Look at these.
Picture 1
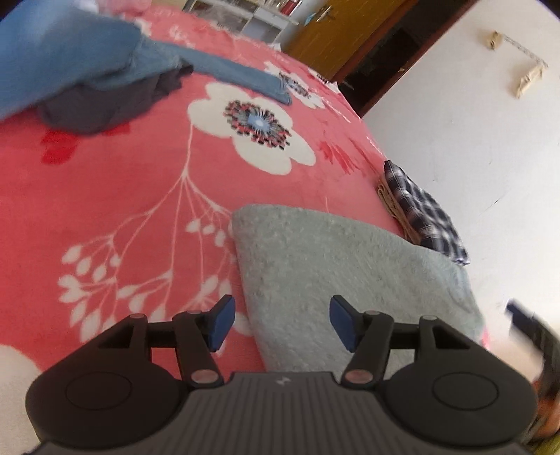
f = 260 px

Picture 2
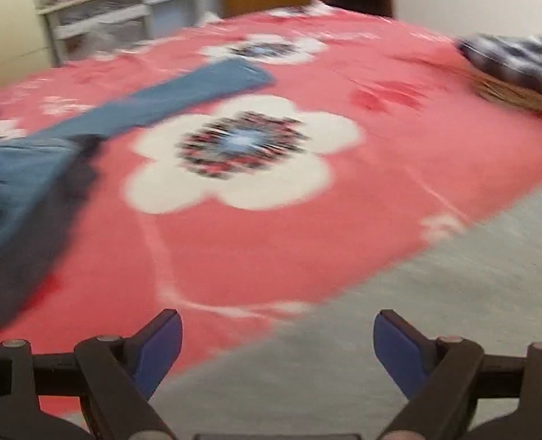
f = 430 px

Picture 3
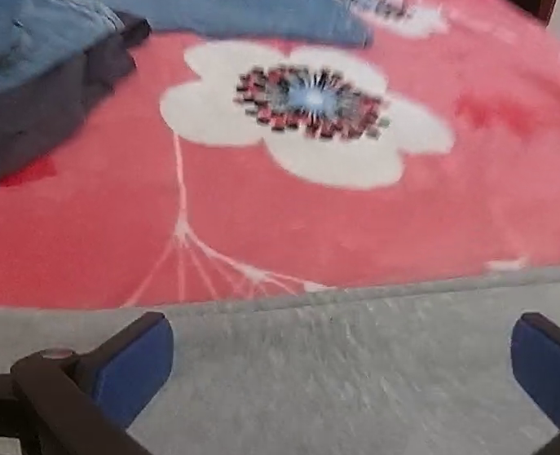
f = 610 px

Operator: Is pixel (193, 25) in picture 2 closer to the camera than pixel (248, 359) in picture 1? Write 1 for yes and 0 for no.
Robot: 0
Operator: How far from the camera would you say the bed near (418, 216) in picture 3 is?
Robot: 36.1 cm
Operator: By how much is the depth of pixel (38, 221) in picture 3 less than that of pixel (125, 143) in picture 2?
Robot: 17.9 cm
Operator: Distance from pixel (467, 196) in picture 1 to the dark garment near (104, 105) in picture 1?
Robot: 165.5 cm
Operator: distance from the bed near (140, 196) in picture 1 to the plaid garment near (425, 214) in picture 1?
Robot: 52.6 cm
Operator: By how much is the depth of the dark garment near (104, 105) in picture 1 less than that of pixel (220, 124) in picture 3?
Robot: 19.1 cm
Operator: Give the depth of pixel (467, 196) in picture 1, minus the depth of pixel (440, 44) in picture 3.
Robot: 56.3 cm
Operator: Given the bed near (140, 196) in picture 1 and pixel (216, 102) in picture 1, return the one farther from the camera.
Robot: pixel (216, 102) in picture 1
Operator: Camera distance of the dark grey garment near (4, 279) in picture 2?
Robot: 27.6 cm
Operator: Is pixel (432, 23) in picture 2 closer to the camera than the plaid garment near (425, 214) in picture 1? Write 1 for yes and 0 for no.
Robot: 0
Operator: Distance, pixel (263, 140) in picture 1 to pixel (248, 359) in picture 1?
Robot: 32.7 cm
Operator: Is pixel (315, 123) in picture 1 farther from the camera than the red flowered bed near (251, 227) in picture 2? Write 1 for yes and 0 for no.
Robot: 1
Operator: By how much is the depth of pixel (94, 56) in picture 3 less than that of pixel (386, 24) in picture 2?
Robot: 46.3 cm
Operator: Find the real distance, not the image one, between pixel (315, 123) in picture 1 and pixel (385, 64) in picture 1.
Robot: 259.0 cm
